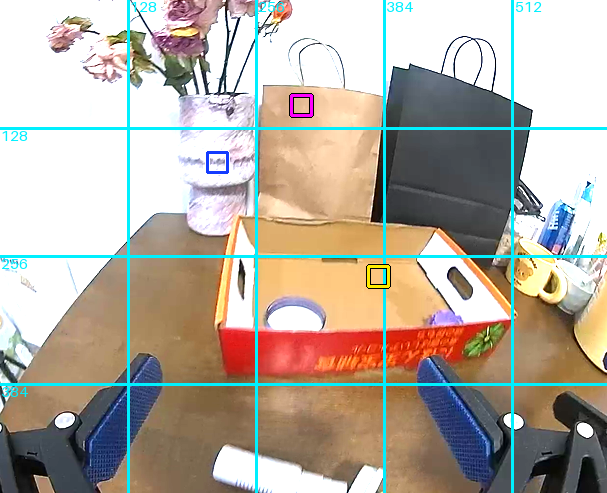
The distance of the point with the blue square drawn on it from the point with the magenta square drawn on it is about 6.4 inches.
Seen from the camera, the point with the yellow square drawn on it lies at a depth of 17.5 inches.
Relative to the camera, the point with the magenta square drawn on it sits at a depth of 17.9 inches.
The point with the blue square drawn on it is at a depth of 16.8 inches.
